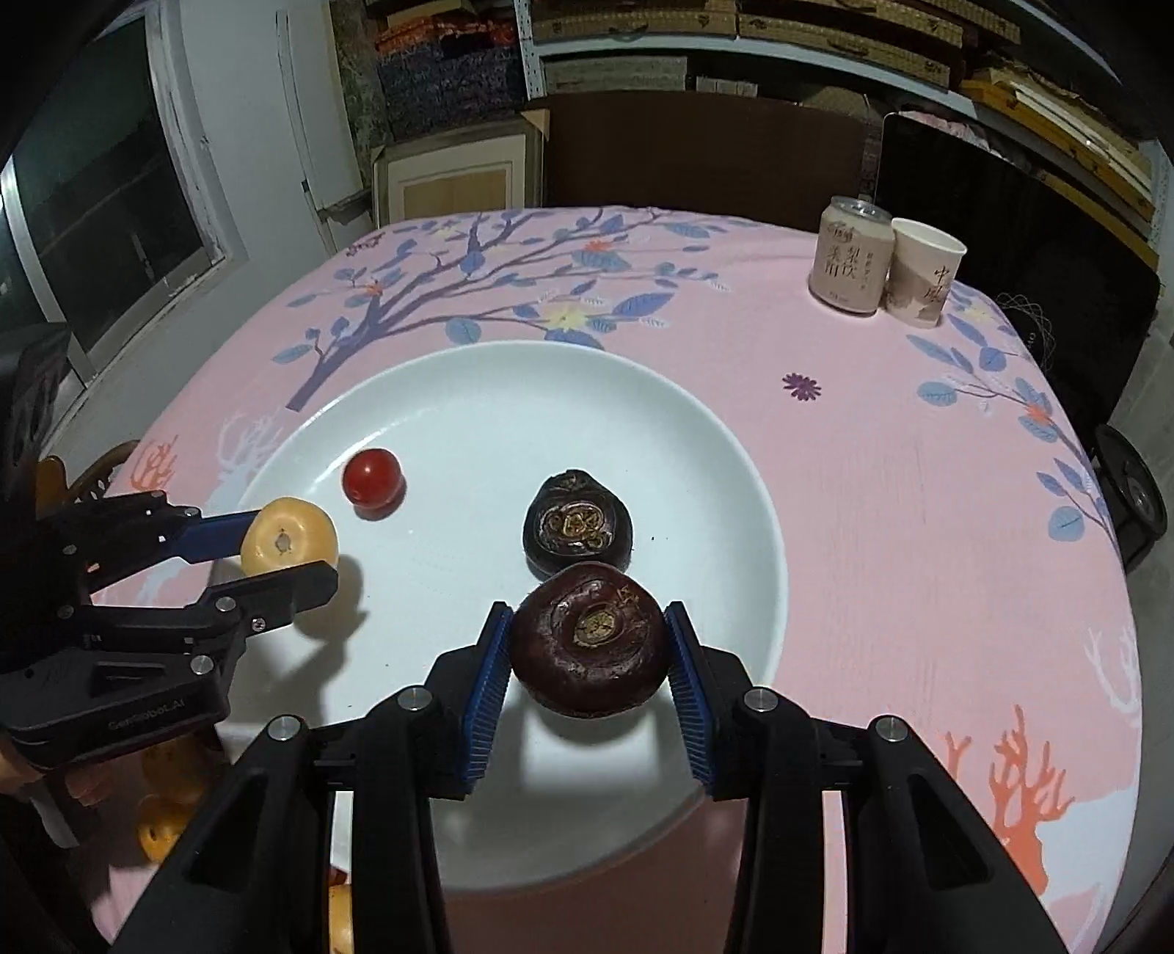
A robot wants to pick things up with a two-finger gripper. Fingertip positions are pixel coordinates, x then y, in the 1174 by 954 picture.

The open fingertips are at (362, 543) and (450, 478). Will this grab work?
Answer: No

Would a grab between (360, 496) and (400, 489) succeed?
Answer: No

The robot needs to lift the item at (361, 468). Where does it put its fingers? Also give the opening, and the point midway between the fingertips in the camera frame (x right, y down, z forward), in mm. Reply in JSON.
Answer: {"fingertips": [[340, 524], [422, 462]], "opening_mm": 54, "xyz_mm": [-106, -4, 211]}

